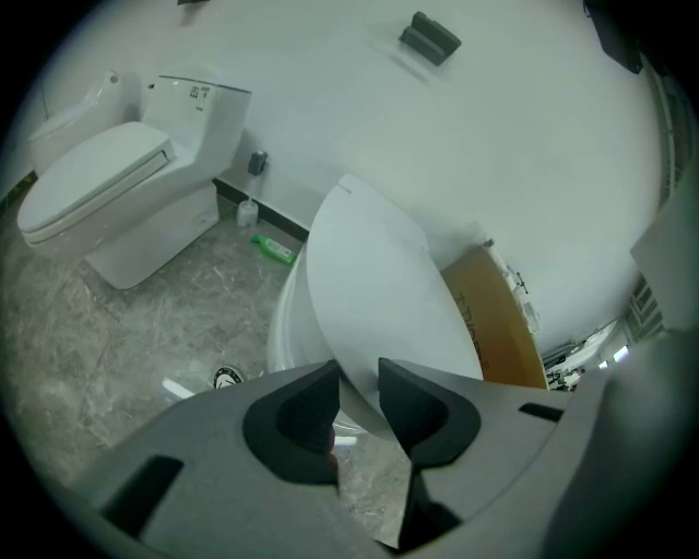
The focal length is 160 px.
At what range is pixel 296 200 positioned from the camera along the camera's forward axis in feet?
2.48

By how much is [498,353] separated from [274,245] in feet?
3.52

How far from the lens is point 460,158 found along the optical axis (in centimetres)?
51.0

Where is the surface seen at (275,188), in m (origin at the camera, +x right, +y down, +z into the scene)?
(-0.397, -0.463, 0.716)

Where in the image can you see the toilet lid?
(382, 296)

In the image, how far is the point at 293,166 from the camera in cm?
63.2

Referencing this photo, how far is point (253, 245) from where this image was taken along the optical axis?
74.2cm

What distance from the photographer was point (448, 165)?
0.54m

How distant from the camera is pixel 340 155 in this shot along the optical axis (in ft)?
1.92

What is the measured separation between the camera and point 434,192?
2.093 feet

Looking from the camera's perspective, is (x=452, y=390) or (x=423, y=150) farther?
(x=423, y=150)

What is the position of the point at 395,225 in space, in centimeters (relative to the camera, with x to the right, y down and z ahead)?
(13.4, -18.1, 51.5)

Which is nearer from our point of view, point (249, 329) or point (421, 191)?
point (249, 329)

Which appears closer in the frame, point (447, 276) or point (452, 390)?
point (452, 390)

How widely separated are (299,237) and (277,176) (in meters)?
0.35

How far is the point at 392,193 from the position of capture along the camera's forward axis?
676mm

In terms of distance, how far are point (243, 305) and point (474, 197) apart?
1102 mm

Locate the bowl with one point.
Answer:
(286, 329)

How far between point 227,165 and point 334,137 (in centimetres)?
44.0
